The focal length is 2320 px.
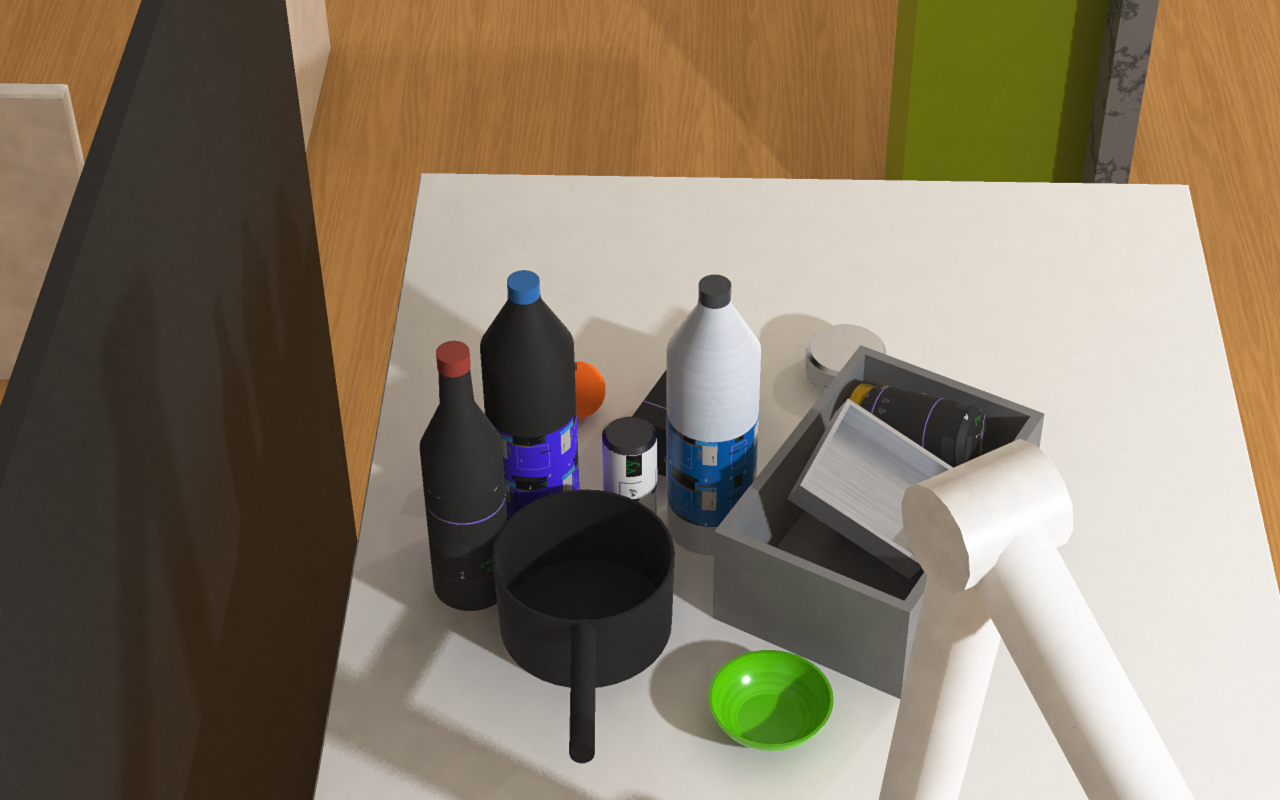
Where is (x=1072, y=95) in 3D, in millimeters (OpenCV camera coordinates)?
(629, -443, 3374)

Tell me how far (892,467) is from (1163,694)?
32.7 cm

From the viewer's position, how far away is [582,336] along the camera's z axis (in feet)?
8.292

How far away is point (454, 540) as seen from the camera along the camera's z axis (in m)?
2.170

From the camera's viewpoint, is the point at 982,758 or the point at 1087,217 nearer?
the point at 982,758

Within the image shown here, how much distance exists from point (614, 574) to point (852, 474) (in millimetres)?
258

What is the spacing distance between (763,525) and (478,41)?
210.3cm

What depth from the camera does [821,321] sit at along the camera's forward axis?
8.340 ft

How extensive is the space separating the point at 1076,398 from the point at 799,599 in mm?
477

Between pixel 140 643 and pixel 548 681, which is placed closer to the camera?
pixel 140 643

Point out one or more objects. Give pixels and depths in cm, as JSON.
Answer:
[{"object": "tray", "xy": [865, 483], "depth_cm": 218.9}]

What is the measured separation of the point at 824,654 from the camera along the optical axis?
7.118 feet

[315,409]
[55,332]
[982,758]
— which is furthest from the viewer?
[315,409]

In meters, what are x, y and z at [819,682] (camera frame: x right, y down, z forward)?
(0.165, 0.260, 2.131)

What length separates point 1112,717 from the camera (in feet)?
4.684

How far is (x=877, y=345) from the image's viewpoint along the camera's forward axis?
2460 millimetres

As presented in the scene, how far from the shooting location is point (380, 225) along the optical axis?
3764 millimetres

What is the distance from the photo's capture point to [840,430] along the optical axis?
7.236ft
